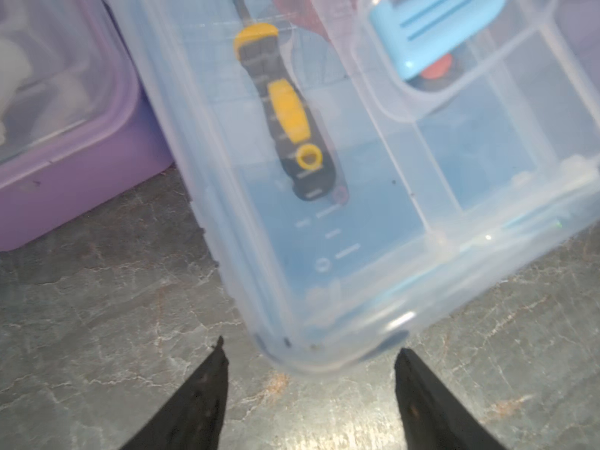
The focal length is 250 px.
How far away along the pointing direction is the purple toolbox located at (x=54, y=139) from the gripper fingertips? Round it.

5 cm

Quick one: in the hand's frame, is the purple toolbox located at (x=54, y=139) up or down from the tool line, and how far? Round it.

Up: 7 cm

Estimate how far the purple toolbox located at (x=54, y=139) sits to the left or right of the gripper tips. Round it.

Left: 11 cm

